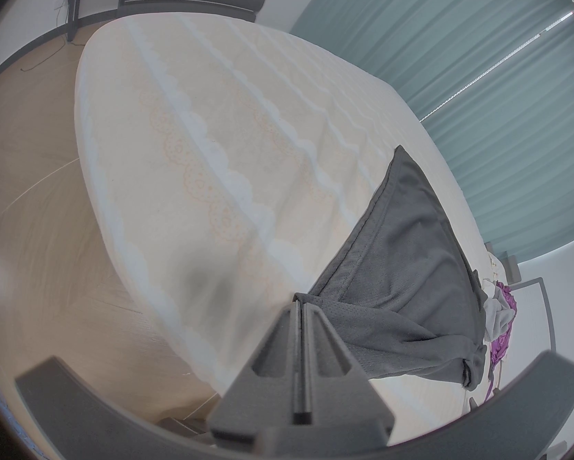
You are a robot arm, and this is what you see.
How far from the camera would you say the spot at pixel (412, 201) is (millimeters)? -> 229 mm
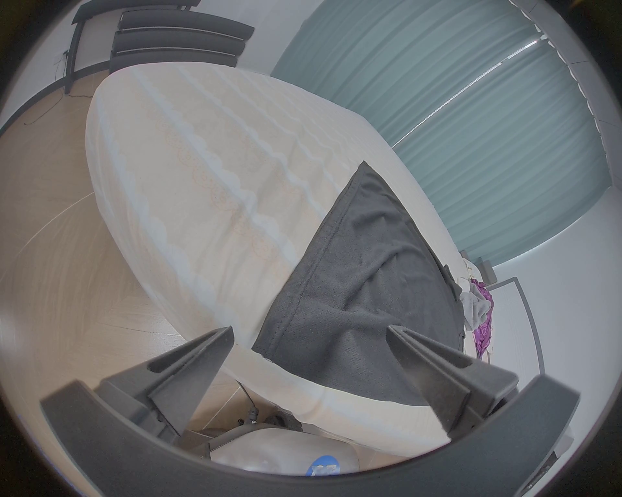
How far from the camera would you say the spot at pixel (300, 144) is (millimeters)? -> 239 mm
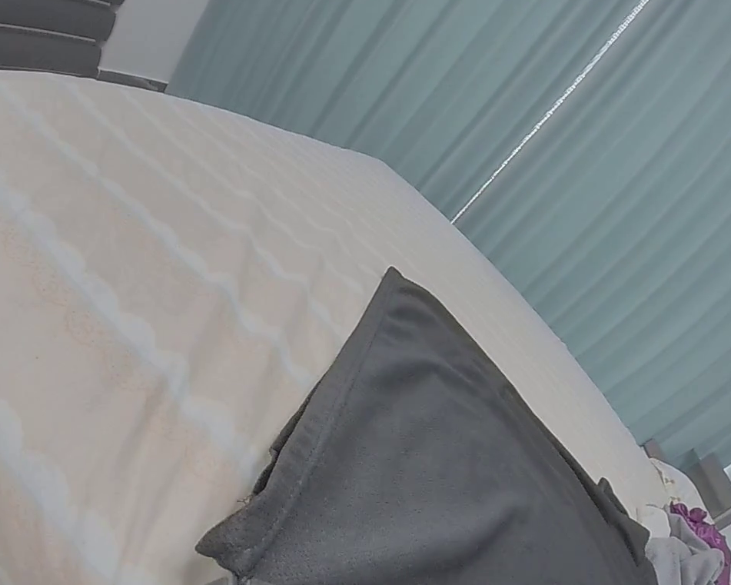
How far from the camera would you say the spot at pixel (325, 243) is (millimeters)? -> 413 mm
